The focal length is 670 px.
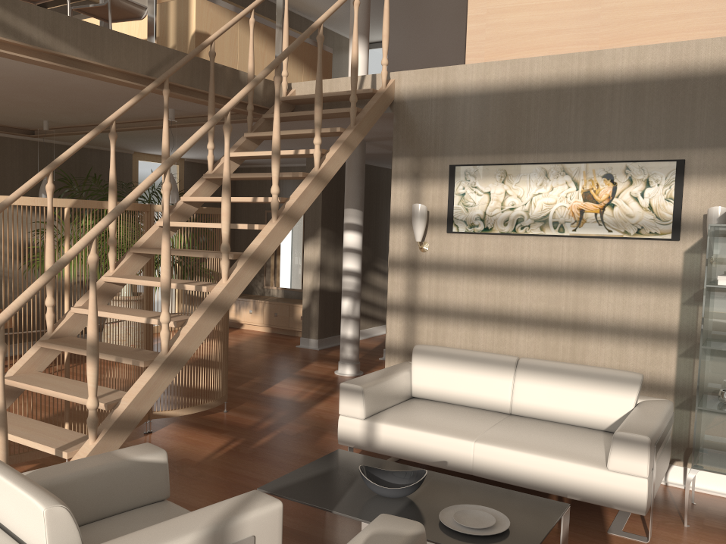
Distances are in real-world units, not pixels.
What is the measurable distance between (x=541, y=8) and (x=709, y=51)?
3.88 feet

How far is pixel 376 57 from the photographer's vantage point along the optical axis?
42.9ft

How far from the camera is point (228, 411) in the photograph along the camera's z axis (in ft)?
17.9

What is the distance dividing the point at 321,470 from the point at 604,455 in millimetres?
1459

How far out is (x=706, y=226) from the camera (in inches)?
159

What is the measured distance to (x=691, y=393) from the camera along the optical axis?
13.5 feet

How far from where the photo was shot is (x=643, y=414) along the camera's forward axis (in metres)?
3.59

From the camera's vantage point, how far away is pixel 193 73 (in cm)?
476

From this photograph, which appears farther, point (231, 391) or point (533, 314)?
point (231, 391)

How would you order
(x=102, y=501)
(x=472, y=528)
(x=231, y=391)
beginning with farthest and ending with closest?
(x=231, y=391), (x=472, y=528), (x=102, y=501)

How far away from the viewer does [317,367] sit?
286 inches

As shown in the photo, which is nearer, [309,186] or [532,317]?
[309,186]

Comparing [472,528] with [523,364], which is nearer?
[472,528]

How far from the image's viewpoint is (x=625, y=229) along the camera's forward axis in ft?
14.0

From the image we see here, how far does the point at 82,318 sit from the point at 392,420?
6.31ft

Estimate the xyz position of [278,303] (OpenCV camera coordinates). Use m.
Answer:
(-1.16, 0.43, 9.24)

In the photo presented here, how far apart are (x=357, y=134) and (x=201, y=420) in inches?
97.3

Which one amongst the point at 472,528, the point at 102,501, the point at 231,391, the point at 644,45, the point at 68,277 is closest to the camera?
the point at 102,501

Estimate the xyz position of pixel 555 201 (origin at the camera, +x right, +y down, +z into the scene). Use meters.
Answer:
(1.27, -0.46, 4.48)

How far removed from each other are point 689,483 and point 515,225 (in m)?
1.91

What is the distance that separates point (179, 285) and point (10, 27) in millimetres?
1648

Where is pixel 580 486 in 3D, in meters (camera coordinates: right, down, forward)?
(1.09, 1.07, 3.38)

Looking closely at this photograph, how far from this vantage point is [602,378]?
3.95m
